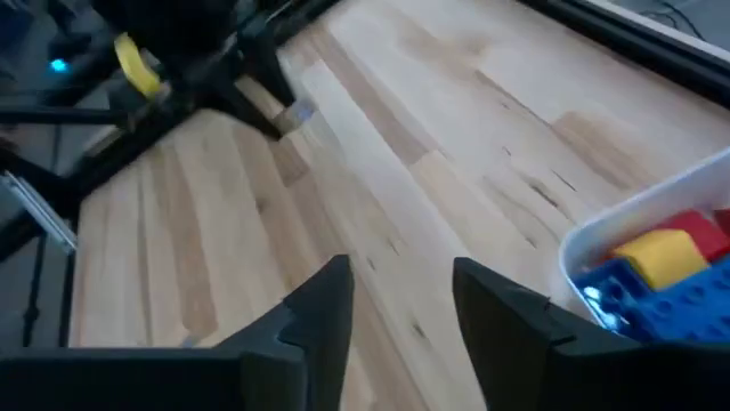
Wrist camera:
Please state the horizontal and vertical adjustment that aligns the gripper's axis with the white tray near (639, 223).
Move 15.7 centimeters to the right and 3.3 centimeters down.
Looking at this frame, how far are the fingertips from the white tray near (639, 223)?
I estimate 19.7 centimeters.
